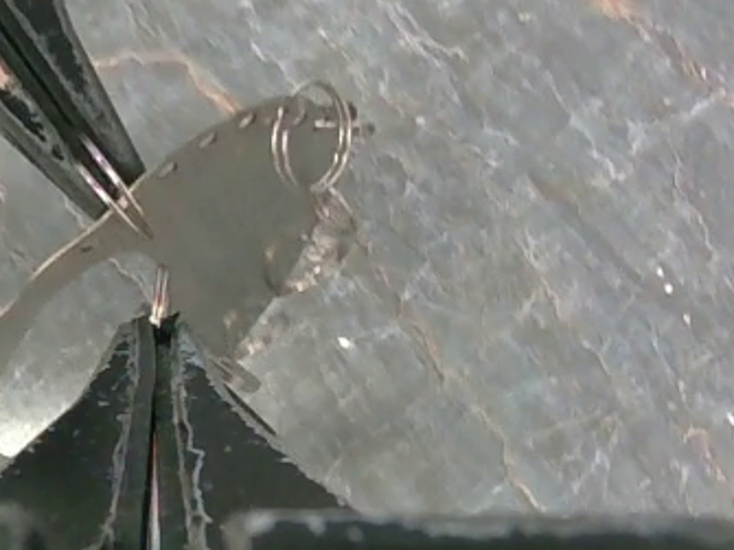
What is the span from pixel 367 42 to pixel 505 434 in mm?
183

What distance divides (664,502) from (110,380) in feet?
1.050

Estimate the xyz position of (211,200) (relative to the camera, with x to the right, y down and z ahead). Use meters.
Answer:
(-0.028, -0.014, 0.170)

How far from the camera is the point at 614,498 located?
1.271 ft

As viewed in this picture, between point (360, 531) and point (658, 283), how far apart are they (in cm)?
39.9

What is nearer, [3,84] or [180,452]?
[180,452]

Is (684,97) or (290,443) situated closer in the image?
(290,443)

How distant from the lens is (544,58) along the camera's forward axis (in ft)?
1.459

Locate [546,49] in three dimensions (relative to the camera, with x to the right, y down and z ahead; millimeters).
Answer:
(78, -102, 446)

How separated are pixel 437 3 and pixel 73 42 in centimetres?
32.8

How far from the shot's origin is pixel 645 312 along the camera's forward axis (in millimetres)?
412

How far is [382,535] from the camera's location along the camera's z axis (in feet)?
0.111

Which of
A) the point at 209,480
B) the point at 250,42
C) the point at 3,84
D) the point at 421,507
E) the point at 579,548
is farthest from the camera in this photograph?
the point at 250,42

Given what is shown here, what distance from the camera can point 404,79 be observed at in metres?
0.436

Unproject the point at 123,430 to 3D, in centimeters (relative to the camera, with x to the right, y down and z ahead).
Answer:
(-2.5, 1.6, 9.4)

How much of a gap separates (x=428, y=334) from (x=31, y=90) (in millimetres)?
274

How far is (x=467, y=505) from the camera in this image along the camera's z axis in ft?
1.249

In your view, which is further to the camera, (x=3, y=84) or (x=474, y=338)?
(x=474, y=338)

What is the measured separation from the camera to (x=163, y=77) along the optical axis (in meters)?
0.426

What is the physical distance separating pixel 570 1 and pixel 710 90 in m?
0.072

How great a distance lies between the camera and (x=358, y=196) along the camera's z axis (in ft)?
1.365

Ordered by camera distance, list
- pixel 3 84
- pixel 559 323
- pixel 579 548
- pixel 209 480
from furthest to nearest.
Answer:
1. pixel 559 323
2. pixel 3 84
3. pixel 209 480
4. pixel 579 548

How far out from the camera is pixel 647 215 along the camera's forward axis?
0.425 meters
